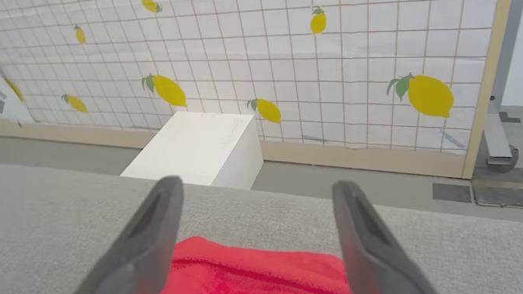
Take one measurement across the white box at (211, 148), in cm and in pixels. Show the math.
Actual span: about 26.5 cm
Edges: (149, 142), (261, 153)
Apparent span = sqrt((261 - 149)^2 + (153 - 142)^2) = 113 px
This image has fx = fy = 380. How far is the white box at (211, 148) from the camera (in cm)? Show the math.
Depth = focal length * actual span / apparent span = 380 * 26.5 / 113 = 89.1 cm
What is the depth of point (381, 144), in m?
0.82
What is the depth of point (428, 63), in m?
0.68
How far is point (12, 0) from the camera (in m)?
0.94
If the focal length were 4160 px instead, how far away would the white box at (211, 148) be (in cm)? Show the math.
Depth = focal length * actual span / apparent span = 4160 * 26.5 / 113 = 975.6 cm
